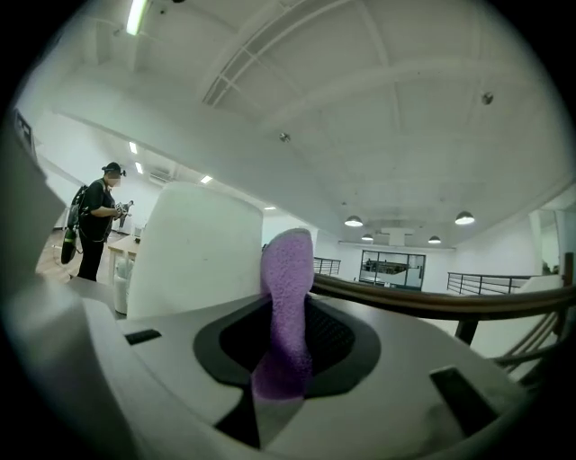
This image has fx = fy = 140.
i need the depth for the spot at pixel [358, 168]
(Unit: meters) Format: JSON
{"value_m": 3.01}
Estimate depth: the spot at pixel [339, 138]. (Unit: meters) Format: JSON
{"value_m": 2.43}
what is distance of the spot at pixel [346, 162] to the camera
(Unit: meters) Format: JSON
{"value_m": 2.93}
Depth reading at the spot at pixel [400, 142] in meters? Format: JSON
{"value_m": 2.03}
How much farther into the scene does the spot at pixel [317, 279] lie than the spot at pixel [355, 299] in meters? Format: JSON
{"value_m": 0.11}
